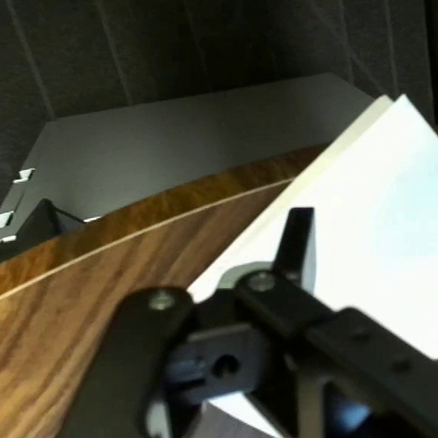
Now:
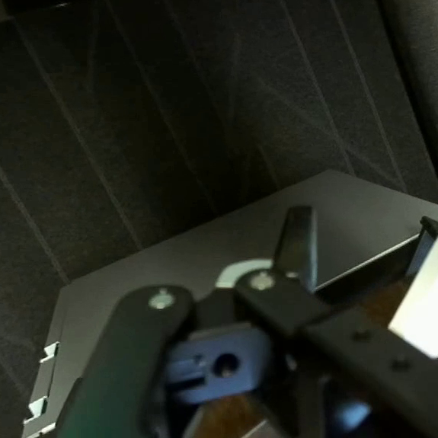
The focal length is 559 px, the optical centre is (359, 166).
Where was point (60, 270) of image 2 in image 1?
[48, 105]
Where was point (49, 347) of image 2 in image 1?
[24, 171]
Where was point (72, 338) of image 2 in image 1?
[47, 170]
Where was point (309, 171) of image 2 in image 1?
[310, 70]
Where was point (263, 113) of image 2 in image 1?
[277, 0]
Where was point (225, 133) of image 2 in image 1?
[235, 11]
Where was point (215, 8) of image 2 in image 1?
out of view
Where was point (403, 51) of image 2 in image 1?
out of view
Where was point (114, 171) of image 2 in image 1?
[118, 21]
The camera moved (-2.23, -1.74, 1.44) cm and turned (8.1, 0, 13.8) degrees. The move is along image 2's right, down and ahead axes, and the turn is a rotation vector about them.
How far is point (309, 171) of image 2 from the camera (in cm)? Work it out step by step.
In image 1: (310, 70)
Lens distortion: small
Corrected for the turn = (310, 70) rotated by (-8.1, 0, -13.8) degrees = (299, 163)
Disparity in x = 299 - 309 = -10 px
Pixels from centre = 299 - 359 = -60 px
Depth = (focal length × move right - pixels from centre × move ahead) / disparity = (559 × (-2.23) - (-60) × 1.44) / (-10) = (-1246.57 - (-86.4)) / (-10) = -1160.17 / (-10) = 116.0 cm
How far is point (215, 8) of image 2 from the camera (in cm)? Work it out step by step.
In image 1: out of view, so can't triangulate
Depth by eye ≈ 104.8 cm
